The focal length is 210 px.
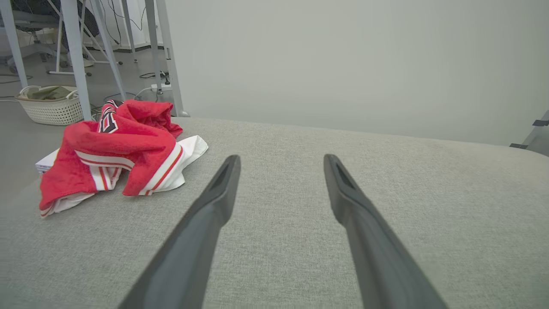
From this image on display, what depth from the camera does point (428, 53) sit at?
1.796 ft

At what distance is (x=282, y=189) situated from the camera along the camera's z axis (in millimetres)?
287

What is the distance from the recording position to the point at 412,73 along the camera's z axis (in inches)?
22.87

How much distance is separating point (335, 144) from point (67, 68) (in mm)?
2481

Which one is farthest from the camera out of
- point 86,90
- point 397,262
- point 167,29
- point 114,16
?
point 114,16

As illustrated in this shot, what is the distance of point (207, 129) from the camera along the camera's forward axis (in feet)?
1.392

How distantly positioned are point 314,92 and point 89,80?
1911mm

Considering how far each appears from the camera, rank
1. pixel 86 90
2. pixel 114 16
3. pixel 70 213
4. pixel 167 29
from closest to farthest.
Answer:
pixel 70 213
pixel 167 29
pixel 86 90
pixel 114 16

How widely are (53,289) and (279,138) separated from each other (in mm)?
346

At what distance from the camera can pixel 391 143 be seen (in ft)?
1.410

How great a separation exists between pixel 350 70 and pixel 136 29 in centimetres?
261.0

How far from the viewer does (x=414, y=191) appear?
0.303 metres

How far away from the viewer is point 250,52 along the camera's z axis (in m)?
0.608

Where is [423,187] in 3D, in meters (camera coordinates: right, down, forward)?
(0.228, 0.060, 0.311)

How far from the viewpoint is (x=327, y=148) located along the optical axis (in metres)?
0.387

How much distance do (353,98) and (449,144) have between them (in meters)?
0.275

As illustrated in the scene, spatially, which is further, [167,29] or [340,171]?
[167,29]

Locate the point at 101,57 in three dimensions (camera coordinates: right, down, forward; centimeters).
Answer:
(-175.0, -92.0, 205.7)

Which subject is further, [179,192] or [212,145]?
[212,145]

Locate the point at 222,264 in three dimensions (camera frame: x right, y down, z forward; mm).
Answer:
(-50, 115, 205)

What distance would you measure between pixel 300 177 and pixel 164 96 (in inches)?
57.58

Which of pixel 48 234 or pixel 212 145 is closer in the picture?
pixel 48 234

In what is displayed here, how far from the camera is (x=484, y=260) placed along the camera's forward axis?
220mm
